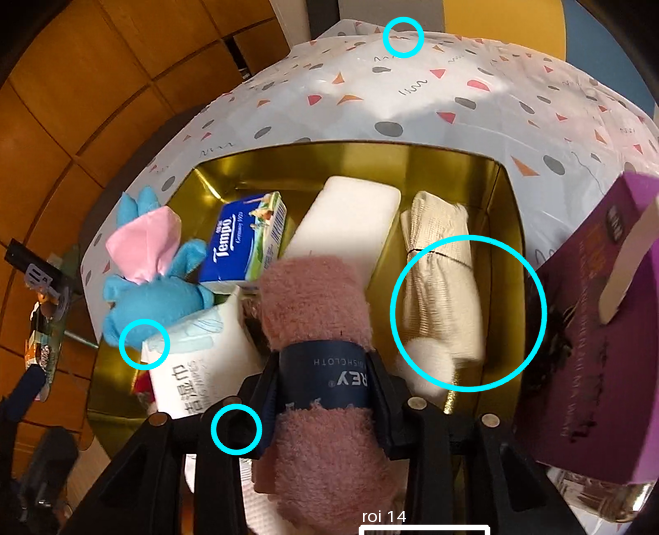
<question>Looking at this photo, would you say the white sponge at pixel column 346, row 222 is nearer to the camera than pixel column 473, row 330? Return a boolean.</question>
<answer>false</answer>
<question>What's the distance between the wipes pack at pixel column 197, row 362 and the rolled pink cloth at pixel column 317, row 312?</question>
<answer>Around 72 mm, point to point.</answer>
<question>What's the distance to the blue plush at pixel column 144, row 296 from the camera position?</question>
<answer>Roughly 145 mm from the viewpoint.</answer>
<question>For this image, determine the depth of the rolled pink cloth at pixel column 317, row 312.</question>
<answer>Its depth is about 105 mm.</answer>
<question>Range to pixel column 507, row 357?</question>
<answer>Looks like 92 mm.</answer>
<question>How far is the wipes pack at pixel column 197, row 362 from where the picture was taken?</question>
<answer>Somewhere near 118 mm.</answer>
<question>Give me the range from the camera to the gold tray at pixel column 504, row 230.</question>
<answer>About 119 mm from the camera.</answer>
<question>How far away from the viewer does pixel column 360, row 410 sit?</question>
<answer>Its depth is about 85 mm.</answer>
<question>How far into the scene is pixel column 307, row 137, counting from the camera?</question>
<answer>Maybe 250 mm.</answer>
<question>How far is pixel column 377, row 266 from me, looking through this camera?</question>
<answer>Approximately 160 mm.</answer>
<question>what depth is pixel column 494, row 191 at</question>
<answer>It's 132 mm away.</answer>
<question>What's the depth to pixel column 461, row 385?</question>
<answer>Roughly 120 mm.</answer>
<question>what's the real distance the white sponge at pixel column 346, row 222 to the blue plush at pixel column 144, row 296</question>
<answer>Looks like 150 mm.</answer>
